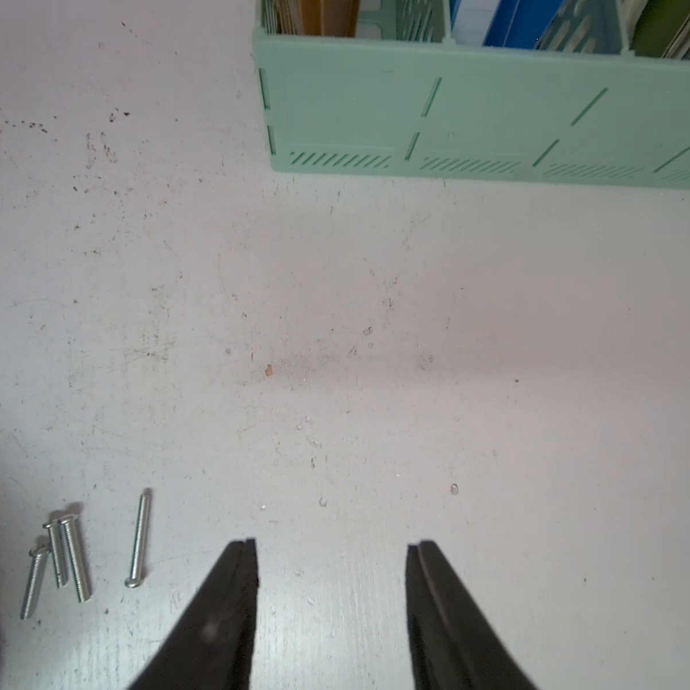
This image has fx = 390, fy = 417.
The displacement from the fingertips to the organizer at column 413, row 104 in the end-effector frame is 35 millimeters right, 102 millimeters up and 161 millimeters forward.
